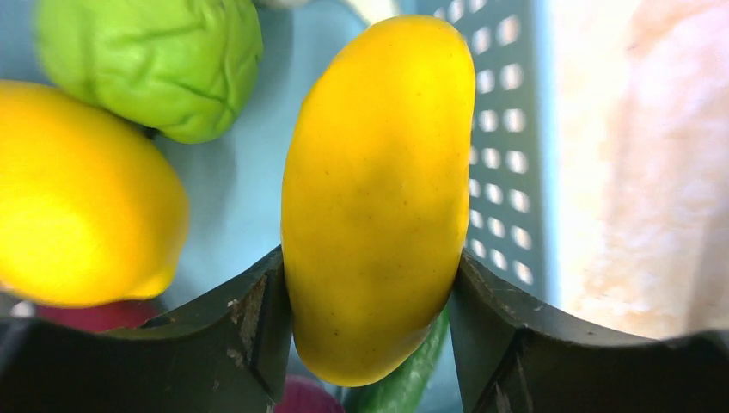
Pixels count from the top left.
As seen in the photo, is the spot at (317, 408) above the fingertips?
no

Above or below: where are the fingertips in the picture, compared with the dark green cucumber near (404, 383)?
above

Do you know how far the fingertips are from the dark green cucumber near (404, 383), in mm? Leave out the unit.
90

